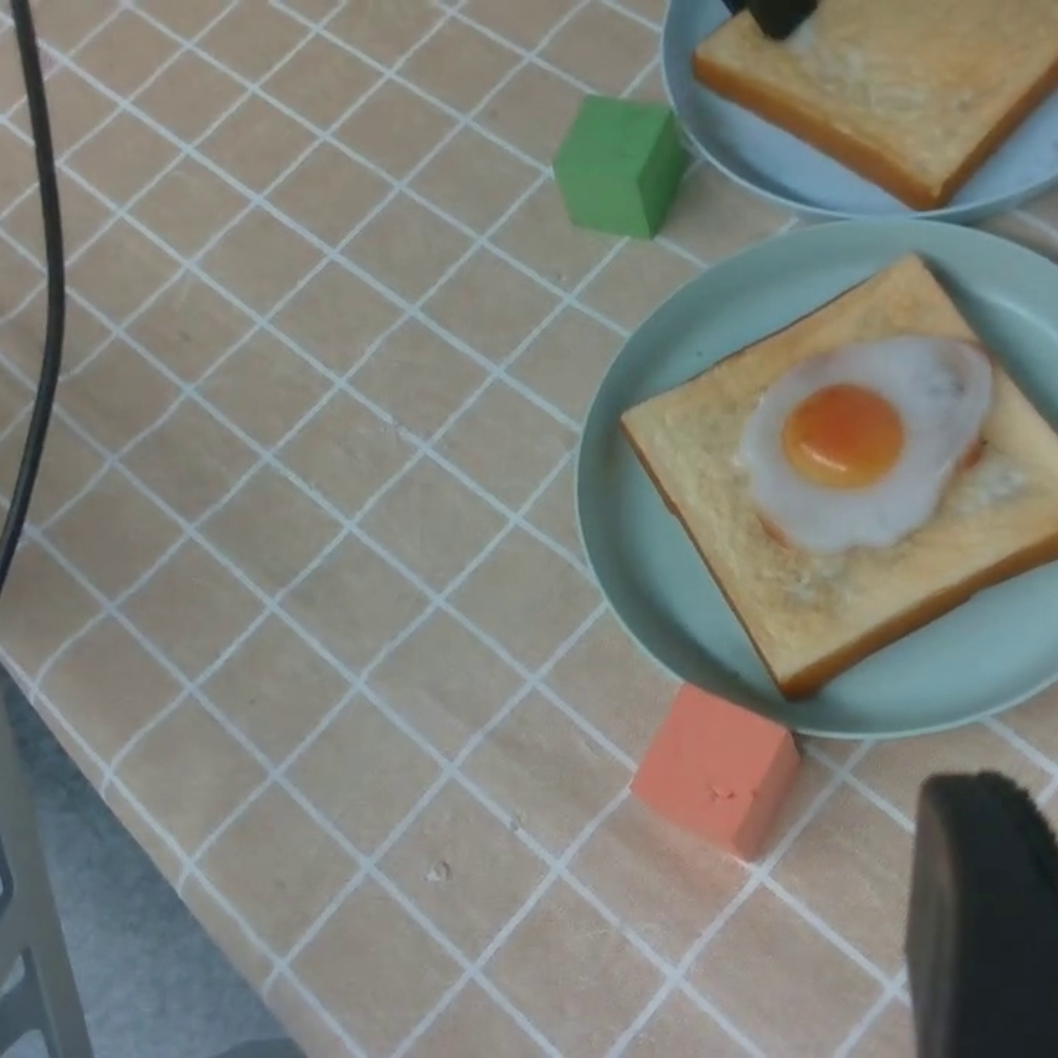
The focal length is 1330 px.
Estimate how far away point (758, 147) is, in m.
0.51
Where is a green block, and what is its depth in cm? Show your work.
Position in the image: (622, 159)
Edge pixels: (605, 230), (634, 101)
Size in the image = √((634 - 605)² + (230 - 101)²) = 132 px
Real size ≈ 4.7 cm
Distance = focal length · real size / size in the image = 1330 · 4.7 / 132 = 47.4 cm
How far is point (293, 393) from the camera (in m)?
0.51
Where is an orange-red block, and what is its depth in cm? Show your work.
Position in the image: (720, 761)
Edge pixels: (654, 738), (782, 802)
Size in the image = √((782 - 654)² + (802 - 738)²) = 143 px
Real size ≈ 4.3 cm
Distance = focal length · real size / size in the image = 1330 · 4.3 / 143 = 40.0 cm
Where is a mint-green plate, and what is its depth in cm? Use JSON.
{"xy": [995, 651], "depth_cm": 40.6}
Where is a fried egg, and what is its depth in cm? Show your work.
Position in the image: (864, 423)
Edge pixels: (744, 468), (981, 425)
Size in the image = √((981 - 744)² + (468 - 425)²) = 241 px
Real size ≈ 7.4 cm
Distance = focal length · real size / size in the image = 1330 · 7.4 / 241 = 40.8 cm
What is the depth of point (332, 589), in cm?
47.1
